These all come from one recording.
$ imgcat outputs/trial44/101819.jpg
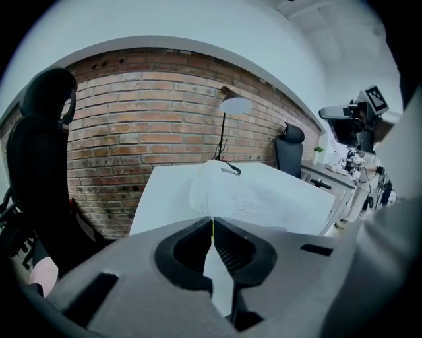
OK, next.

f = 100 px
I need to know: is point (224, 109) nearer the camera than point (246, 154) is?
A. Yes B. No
A
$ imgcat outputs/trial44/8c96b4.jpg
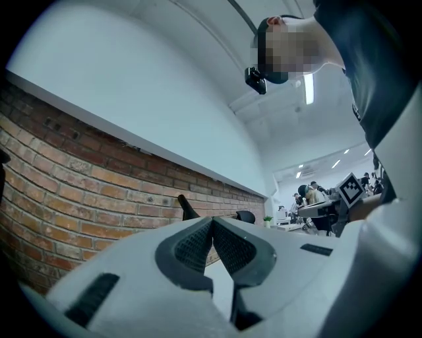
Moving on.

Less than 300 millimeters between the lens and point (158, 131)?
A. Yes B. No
B
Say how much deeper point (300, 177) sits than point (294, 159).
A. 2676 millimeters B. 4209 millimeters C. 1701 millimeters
C
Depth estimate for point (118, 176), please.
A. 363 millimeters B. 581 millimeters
A
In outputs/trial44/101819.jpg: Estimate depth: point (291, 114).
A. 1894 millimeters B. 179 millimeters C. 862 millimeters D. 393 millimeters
C
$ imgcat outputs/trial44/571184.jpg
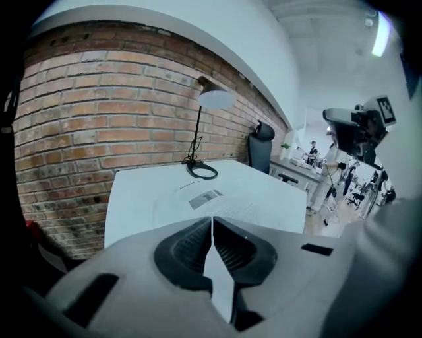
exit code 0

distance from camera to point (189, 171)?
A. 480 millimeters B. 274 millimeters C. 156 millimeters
A
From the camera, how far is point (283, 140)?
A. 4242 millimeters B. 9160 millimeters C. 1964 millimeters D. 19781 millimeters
C
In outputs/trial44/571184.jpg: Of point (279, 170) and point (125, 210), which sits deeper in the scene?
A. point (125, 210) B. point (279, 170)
B
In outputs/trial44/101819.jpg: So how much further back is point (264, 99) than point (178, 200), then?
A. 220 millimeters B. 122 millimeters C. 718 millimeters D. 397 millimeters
D
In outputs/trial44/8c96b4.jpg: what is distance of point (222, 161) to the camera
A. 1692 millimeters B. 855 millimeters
B
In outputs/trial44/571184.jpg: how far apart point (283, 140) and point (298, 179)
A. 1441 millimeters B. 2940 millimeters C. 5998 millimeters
A
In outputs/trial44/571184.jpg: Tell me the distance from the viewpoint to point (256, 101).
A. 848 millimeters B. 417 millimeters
A
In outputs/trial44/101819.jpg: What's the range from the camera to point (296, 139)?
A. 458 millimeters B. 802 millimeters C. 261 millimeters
B
